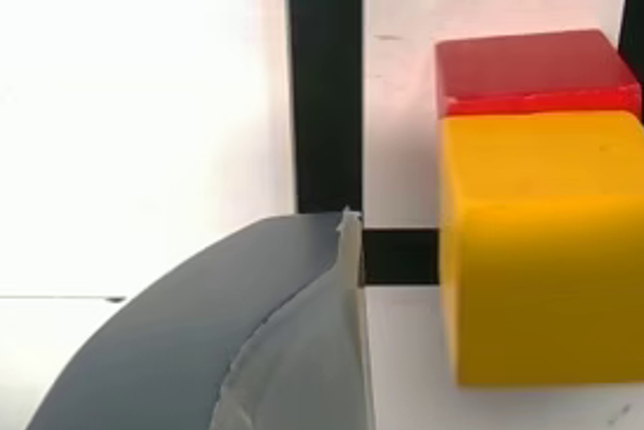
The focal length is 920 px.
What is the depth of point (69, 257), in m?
0.254
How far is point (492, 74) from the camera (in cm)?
20.0
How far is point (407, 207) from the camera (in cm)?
24.5
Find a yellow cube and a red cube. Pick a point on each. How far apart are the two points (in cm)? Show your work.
Yellow cube: at (560, 250), depth ≈ 16.0 cm
Red cube: at (537, 71), depth ≈ 19.7 cm
Difference in the image plane ≈ 4.1 cm
Depth difference = 19.7 - 16.0 = 3.7 cm
Straight-line distance = sqrt(difference in the image plane^2 + depth difference^2) = sqrt(4.1^2 + 3.7^2) = 5.5 cm
